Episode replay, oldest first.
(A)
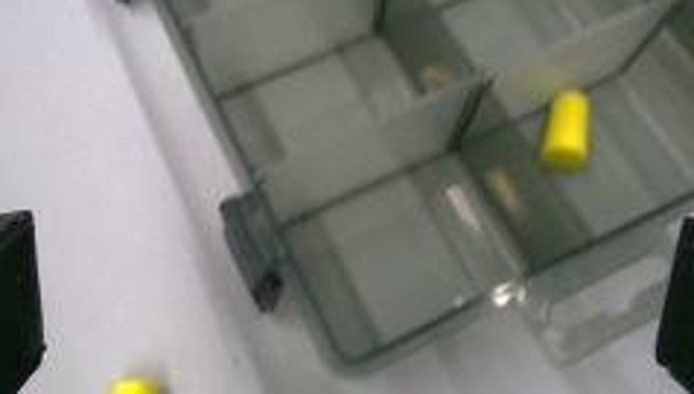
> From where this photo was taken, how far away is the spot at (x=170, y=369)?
6.8 inches
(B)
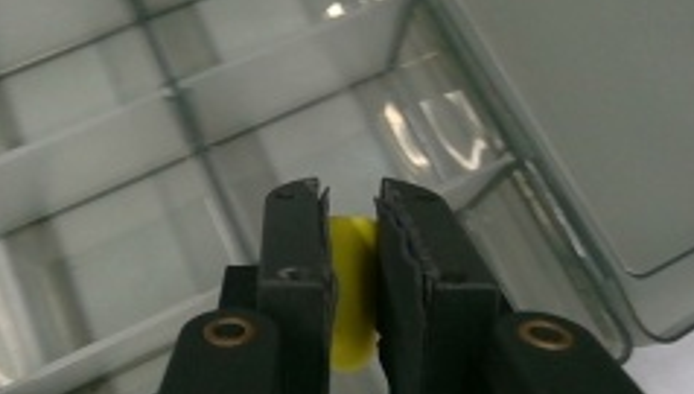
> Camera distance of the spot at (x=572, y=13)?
7.7 inches
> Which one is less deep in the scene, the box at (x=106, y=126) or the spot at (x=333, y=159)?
The box at (x=106, y=126)
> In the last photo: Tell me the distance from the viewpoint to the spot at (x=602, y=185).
7.1 inches
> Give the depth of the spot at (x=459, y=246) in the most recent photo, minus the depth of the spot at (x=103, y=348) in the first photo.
-3.8 inches
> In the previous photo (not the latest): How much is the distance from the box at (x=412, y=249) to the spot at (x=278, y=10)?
3.1 inches
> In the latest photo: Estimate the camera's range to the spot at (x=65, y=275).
6.7 inches
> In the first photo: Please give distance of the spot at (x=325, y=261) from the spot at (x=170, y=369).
2.1 inches
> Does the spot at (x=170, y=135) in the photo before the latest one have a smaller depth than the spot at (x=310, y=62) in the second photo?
No
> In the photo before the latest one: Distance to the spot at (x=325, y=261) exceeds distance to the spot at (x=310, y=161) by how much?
1.1 inches
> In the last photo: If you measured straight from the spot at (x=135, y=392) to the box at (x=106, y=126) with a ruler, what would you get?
2.8 inches
